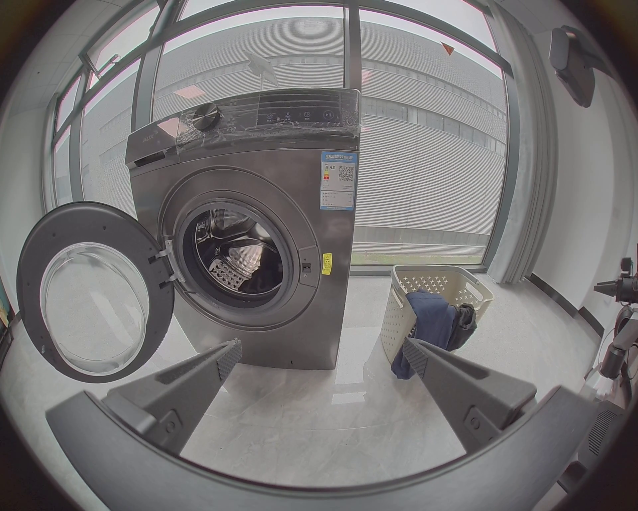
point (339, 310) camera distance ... 44.0 cm
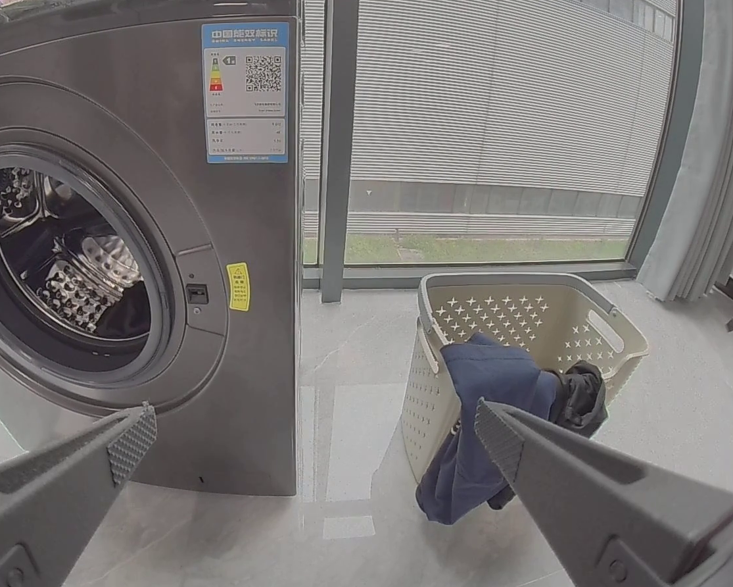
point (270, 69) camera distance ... 20.8 cm
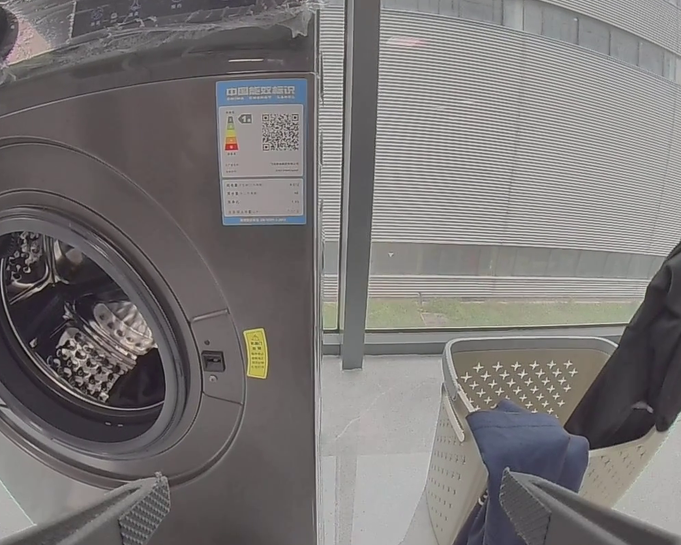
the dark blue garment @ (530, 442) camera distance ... 34.8 cm
